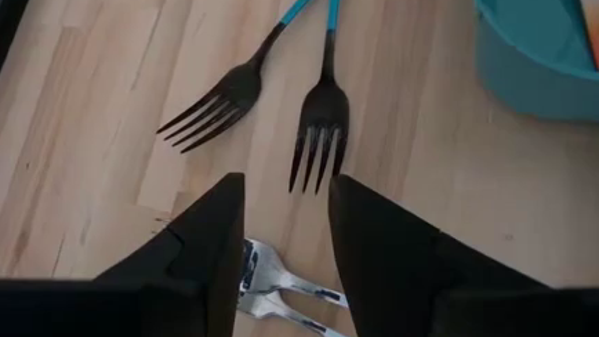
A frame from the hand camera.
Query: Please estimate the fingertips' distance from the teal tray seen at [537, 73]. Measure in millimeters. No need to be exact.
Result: 112mm.
